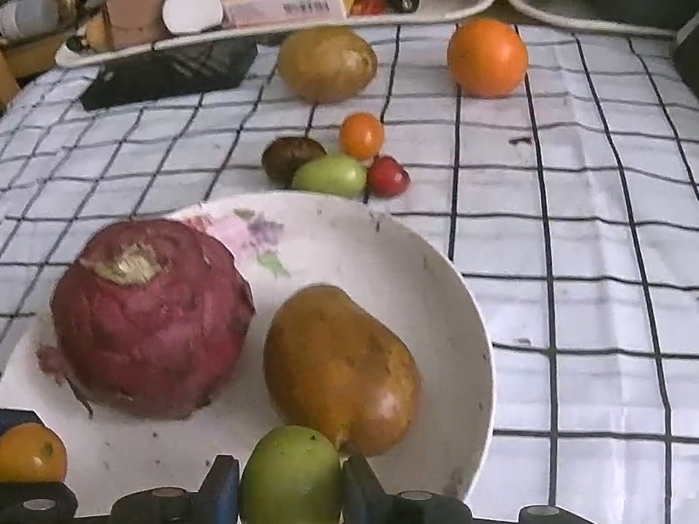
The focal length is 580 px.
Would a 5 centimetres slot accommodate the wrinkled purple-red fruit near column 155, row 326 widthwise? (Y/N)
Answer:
N
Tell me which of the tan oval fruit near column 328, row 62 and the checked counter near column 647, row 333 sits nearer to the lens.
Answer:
the checked counter
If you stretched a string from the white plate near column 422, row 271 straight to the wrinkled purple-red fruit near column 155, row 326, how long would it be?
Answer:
about 10.6 centimetres
